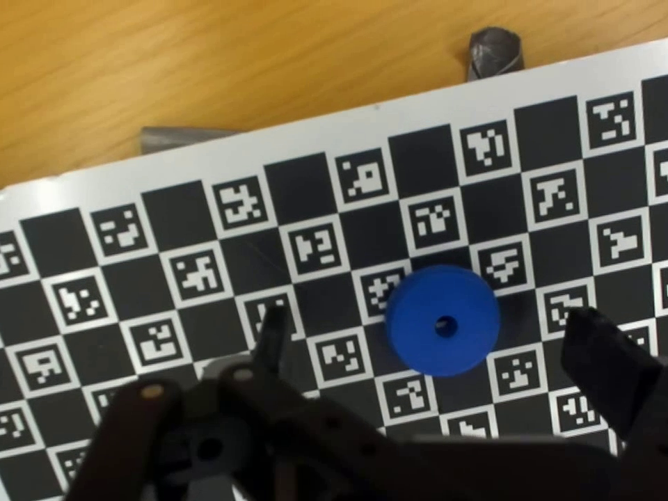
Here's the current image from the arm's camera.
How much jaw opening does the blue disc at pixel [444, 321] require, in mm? Approximately 37 mm.
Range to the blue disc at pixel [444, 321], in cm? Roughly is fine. Roughly 17 cm from the viewpoint.
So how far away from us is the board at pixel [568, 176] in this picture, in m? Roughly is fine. Approximately 0.16 m.
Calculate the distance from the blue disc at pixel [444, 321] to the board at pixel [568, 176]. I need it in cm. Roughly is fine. The distance is about 6 cm.
